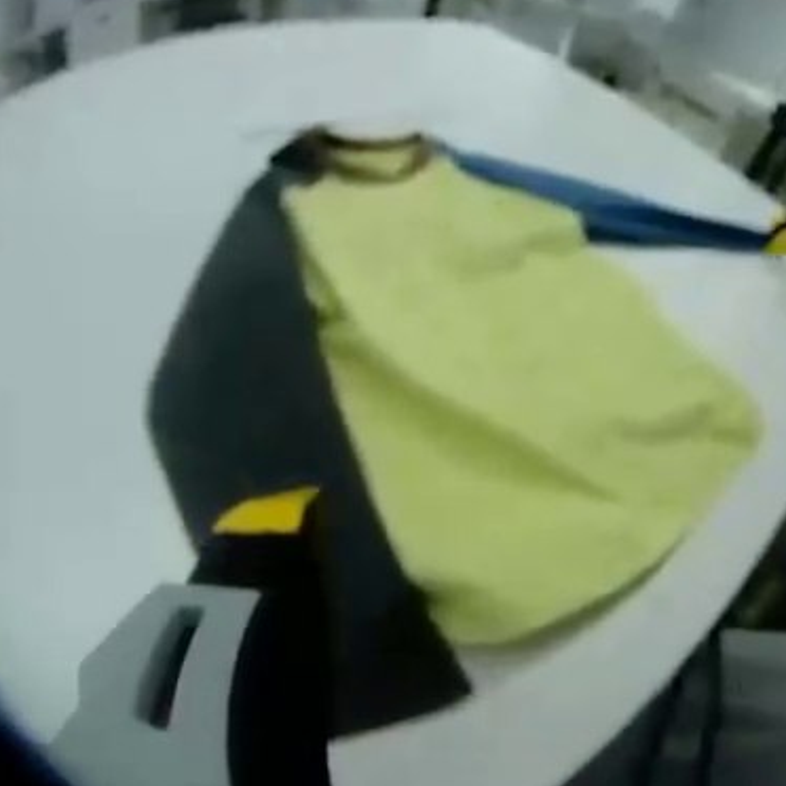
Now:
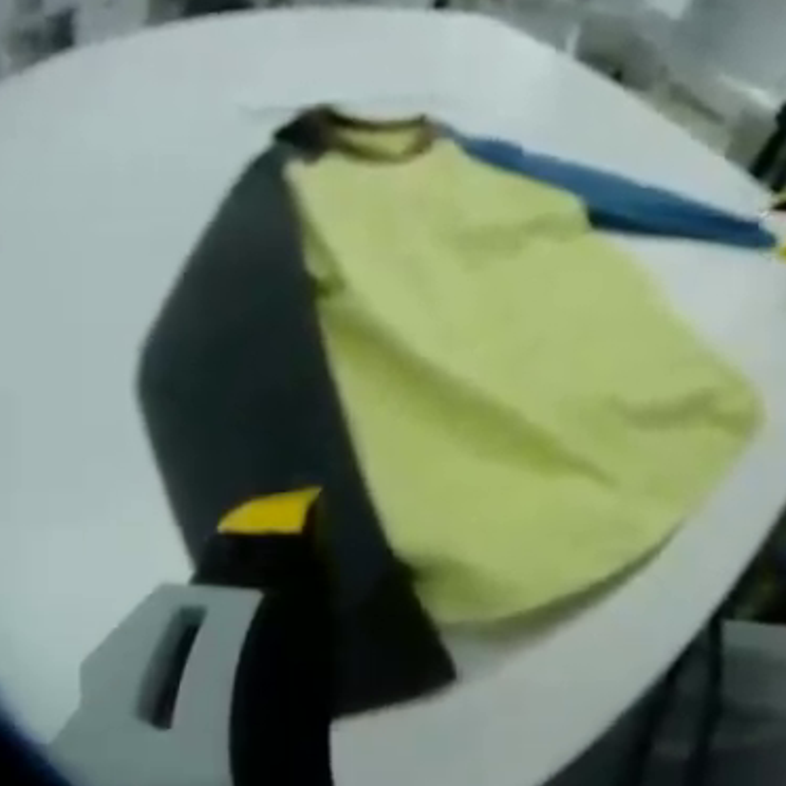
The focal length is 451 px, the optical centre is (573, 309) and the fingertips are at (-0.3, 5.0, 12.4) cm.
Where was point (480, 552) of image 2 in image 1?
[491, 575]
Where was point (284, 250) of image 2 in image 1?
[284, 279]
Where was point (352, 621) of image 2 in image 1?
[354, 628]
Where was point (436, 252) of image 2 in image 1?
[434, 273]
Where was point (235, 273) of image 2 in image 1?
[237, 304]
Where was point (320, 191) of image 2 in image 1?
[317, 216]
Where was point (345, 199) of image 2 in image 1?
[343, 223]
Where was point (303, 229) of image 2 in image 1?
[302, 256]
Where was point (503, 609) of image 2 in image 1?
[514, 628]
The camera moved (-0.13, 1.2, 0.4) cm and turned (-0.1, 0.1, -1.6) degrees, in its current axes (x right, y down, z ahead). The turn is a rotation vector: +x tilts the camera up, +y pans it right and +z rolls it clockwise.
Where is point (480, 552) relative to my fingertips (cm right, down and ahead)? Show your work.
In image 1: (491, 575)
Lens distortion: too large to triangulate
Estimated depth ≈ 16.3 cm
Right of the camera ≈ -3.8 cm
Down from the camera ≈ 10.0 cm
From the fingertips = (right, down, depth) − fingertips = (-3.8, 10.0, 16.3) − (-0.3, 5.0, 12.4) = (-3.5, 5.0, 3.9) cm
Between the fingers? no
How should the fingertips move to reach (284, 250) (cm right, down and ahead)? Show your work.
In image 1: (284, 279)
Lens distortion: too large to triangulate
Estimated depth ≈ 23.2 cm
Right of the camera ≈ -17.7 cm
Down from the camera ≈ -3.6 cm
From the fingertips = (right, down, depth) − fingertips = (-17.7, -3.6, 23.2) − (-0.3, 5.0, 12.4) = (-17.4, -8.6, 10.8) cm
Between the fingers? no
